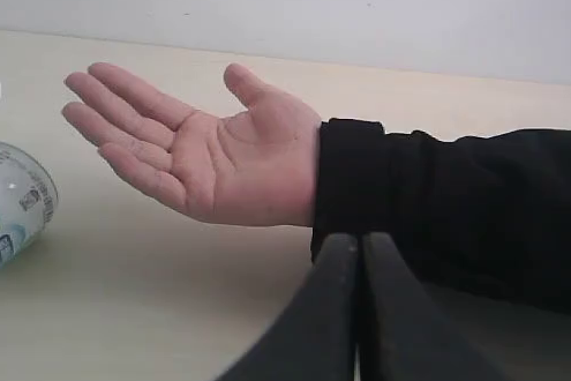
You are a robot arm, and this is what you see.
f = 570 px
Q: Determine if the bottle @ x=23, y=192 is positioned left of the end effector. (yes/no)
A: yes
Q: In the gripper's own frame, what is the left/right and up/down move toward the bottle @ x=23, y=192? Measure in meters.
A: 0.197 meters to the left, then 0.087 meters down
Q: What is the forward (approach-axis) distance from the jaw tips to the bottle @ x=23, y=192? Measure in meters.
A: 0.207 meters
